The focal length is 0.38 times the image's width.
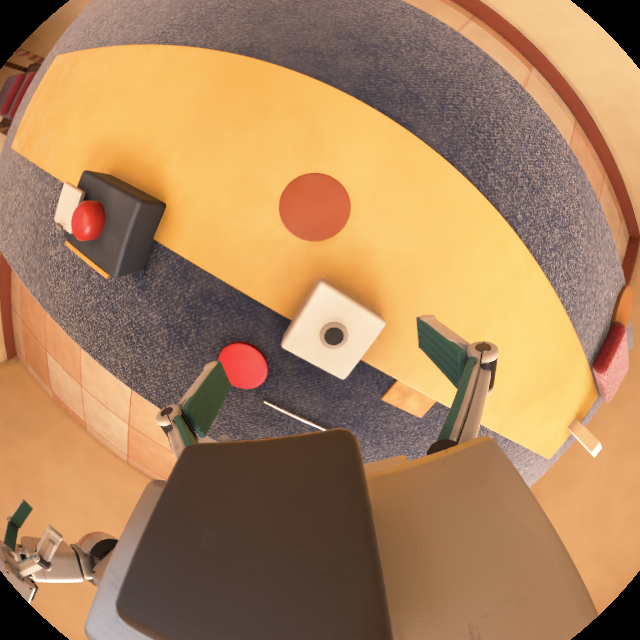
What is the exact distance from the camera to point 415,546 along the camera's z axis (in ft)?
0.087

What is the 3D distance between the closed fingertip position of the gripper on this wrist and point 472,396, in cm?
10.8

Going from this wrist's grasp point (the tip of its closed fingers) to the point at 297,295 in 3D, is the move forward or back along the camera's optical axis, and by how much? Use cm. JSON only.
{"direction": "forward", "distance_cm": 11.3}

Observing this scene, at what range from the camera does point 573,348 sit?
327 mm

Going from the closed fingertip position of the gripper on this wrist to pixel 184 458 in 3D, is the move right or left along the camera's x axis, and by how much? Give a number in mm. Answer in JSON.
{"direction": "left", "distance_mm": 22}

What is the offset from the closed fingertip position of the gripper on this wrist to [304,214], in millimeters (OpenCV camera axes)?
(-16, -141, 81)

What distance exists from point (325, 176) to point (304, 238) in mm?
75

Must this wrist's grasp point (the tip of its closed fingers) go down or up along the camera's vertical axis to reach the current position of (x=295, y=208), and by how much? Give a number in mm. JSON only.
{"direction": "up", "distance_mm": 147}

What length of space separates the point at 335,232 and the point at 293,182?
0.243 ft

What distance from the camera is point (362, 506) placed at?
0.071ft

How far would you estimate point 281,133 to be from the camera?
221 millimetres

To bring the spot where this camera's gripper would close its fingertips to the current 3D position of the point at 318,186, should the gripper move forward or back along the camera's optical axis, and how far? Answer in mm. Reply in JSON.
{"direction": "forward", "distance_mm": 71}

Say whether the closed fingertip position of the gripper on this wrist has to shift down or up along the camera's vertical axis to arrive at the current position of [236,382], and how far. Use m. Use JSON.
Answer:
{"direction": "down", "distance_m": 0.062}

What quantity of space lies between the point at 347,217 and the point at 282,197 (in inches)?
2.98

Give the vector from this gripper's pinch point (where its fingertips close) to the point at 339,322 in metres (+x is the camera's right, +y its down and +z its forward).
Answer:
(0.022, -0.022, 0.095)

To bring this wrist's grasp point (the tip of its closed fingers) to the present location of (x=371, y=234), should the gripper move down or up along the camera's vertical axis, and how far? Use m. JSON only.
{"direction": "up", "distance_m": 0.122}

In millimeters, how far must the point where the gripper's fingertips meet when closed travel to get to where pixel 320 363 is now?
114

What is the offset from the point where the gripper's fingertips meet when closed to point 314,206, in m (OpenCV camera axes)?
(-0.005, -0.149, 0.079)

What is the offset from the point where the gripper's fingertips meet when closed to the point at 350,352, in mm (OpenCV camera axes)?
(36, 13, 107)

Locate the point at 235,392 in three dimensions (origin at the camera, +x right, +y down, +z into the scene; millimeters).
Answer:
(-125, 107, 336)
